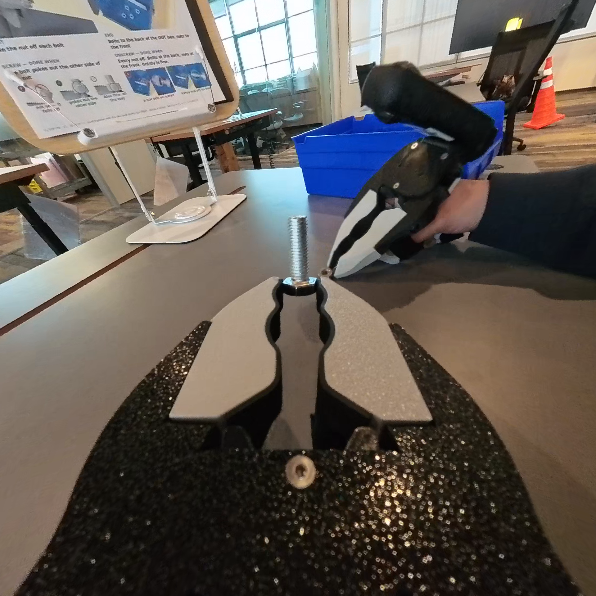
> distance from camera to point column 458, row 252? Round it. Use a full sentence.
Point column 458, row 252 sits 29 cm from the camera.
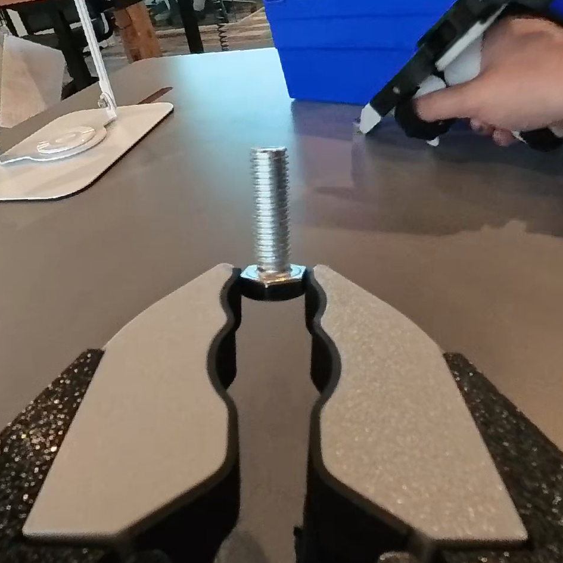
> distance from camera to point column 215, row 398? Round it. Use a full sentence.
Point column 215, row 398 sits 8 cm from the camera.
